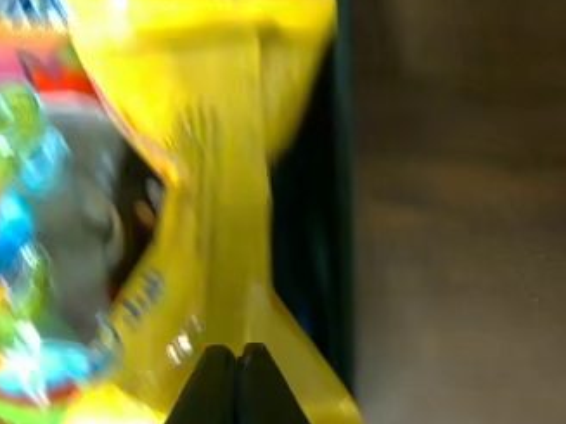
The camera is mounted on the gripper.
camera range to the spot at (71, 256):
13cm
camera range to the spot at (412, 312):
21cm
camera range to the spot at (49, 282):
13cm
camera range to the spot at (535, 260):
21cm
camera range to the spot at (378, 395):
21cm
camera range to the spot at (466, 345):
21cm
